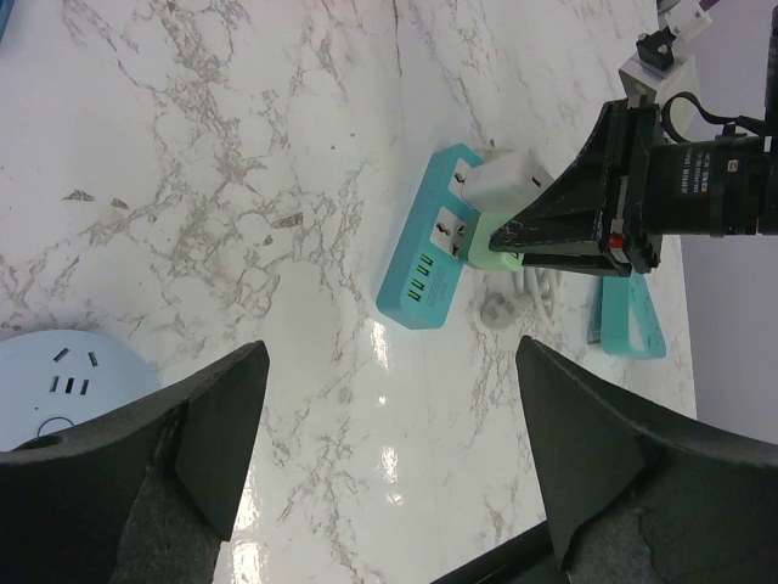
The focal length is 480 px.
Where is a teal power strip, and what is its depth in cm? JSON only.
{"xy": [426, 268], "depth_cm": 37.2}
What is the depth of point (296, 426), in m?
0.333
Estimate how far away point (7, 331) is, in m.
0.243
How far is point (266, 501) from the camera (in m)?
0.317
